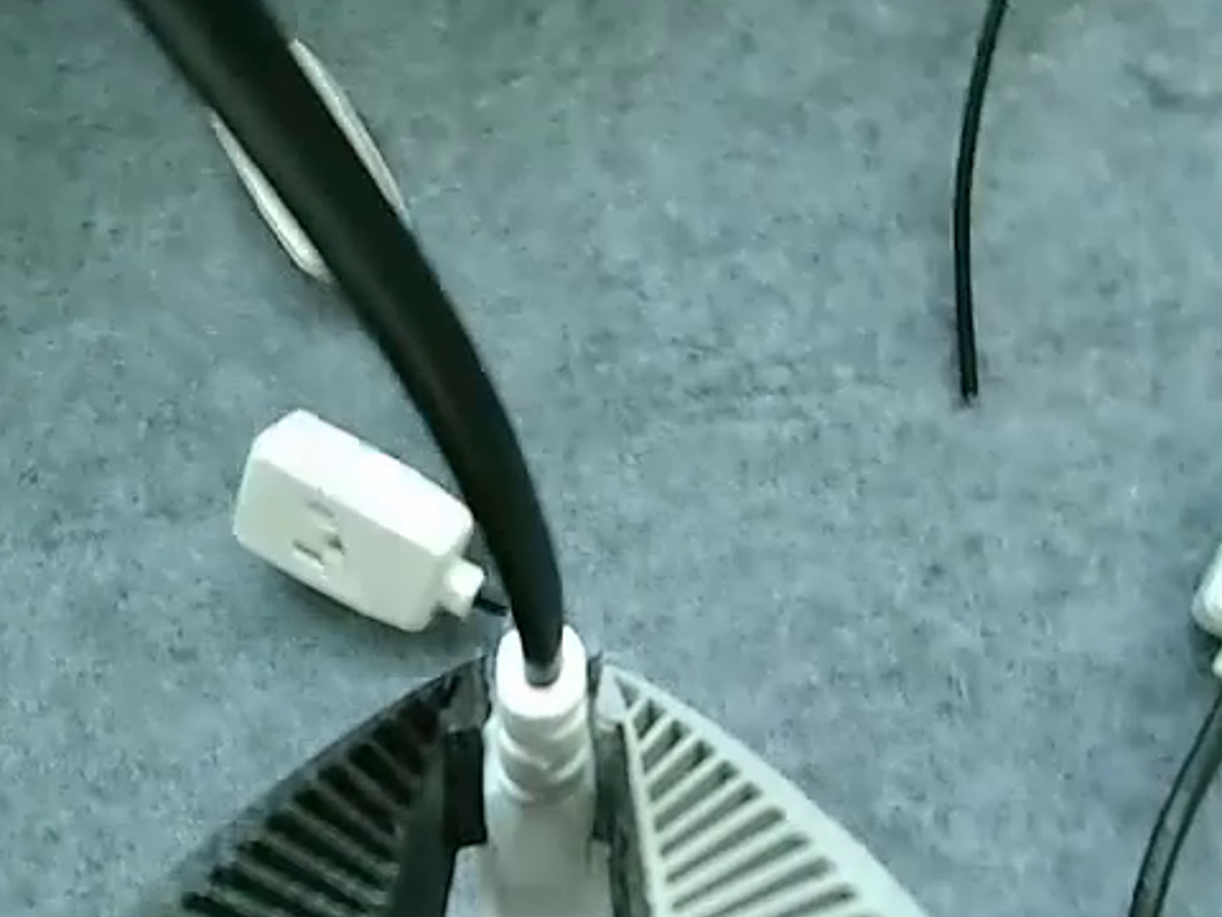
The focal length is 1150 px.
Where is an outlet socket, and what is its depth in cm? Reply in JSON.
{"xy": [347, 523], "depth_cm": 24.9}
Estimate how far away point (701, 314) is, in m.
0.258
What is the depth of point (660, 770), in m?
0.107
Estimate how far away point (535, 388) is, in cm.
26.7
